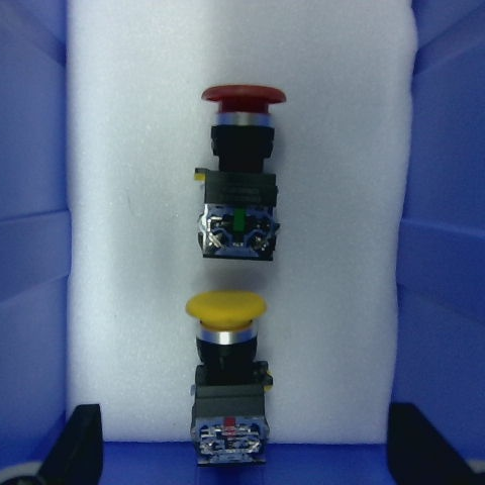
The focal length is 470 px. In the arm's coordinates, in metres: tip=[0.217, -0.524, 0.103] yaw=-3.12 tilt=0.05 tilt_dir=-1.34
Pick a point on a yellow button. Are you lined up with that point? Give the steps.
Yellow button: pixel (222, 310)
Spot straight below the gripper: (241, 359)
Offset right in the picture ≈ -0.009 m
Offset up in the picture ≈ 0.023 m
Picture right, in the arm's axes = (cos(yaw), sin(yaw)) = (cos(-3.12), sin(-3.12)) = (-1.000, -0.022)
Picture up, in the arm's axes = (-sin(yaw), cos(yaw)) = (0.022, -1.000)
Move = offset right × picture right + offset up × picture up = -0.009 × (-1.000, -0.022) + 0.023 × (0.022, -1.000) = (0.010, -0.023) m
Goal = tip + move = (0.217, -0.524) + (0.010, -0.023) = (0.227, -0.547) m
Length of the move = √(0.010² + (-0.023)²) = 0.025 m
Lined up (within 0.02 m)? 0.025 ≥ 0.02, so no
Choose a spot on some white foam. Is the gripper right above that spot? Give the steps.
White foam: pixel (143, 58)
Spot straight below the gripper: (241, 359)
Offset right in the picture ≈ -0.046 m
Offset up in the picture ≈ 0.146 m
Picture right, in the arm's axes = (cos(yaw), sin(yaw)) = (cos(-3.12), sin(-3.12)) = (-1.000, -0.022)
Picture up, in the arm's axes = (-sin(yaw), cos(yaw)) = (0.022, -1.000)
Move = offset right × picture right + offset up × picture up = -0.046 × (-1.000, -0.022) + 0.146 × (0.022, -1.000) = (0.049, -0.145) m
Goal = tip + move = (0.217, -0.524) + (0.049, -0.145) = (0.266, -0.669) m
Length of the move = √(0.049² + (-0.145)²) = 0.153 m
Lined up (within 0.02 m)? 0.153 ≥ 0.02, so no
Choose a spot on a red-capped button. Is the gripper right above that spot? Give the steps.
Red-capped button: pixel (247, 98)
Spot straight below the gripper: (241, 359)
Offset right in the picture ≈ 0.004 m
Offset up in the picture ≈ 0.117 m
Picture right, in the arm's axes = (cos(yaw), sin(yaw)) = (cos(-3.12), sin(-3.12)) = (-1.000, -0.022)
Picture up, in the arm's axes = (-sin(yaw), cos(yaw)) = (0.022, -1.000)
Move = offset right × picture right + offset up × picture up = 0.004 × (-1.000, -0.022) + 0.117 × (0.022, -1.000) = (-0.001, -0.117) m
Goal = tip + move = (0.217, -0.524) + (-0.001, -0.117) = (0.216, -0.641) m
Length of the move = √((-0.001)² + (-0.117)²) = 0.117 m
Lined up (within 0.02 m)? 0.117 ≥ 0.02, so no
